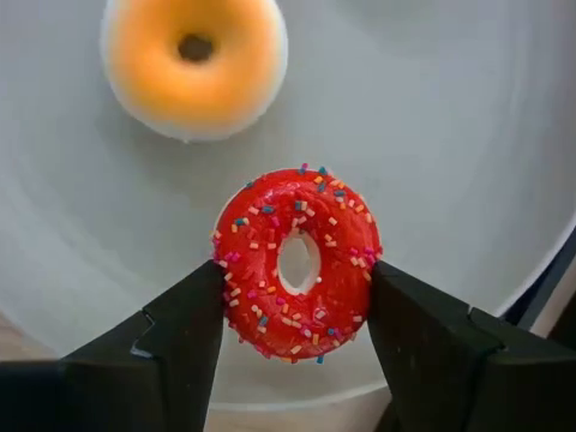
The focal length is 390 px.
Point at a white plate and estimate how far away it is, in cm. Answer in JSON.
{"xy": [454, 100], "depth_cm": 12.5}
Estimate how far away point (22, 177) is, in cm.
11.1
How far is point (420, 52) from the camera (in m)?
0.120
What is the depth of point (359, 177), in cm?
12.8
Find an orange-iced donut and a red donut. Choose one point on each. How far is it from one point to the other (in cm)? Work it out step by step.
Orange-iced donut: pixel (196, 52), depth ≈ 10.4 cm
Red donut: pixel (297, 203), depth ≈ 10.0 cm
Gap in the image plane ≈ 4.8 cm
Depth gap = 10.4 - 10.0 = 0.4 cm
Straight-line distance = sqrt(gap in the image plane^2 + depth gap^2) = sqrt(4.8^2 + 0.4^2) = 4.8 cm
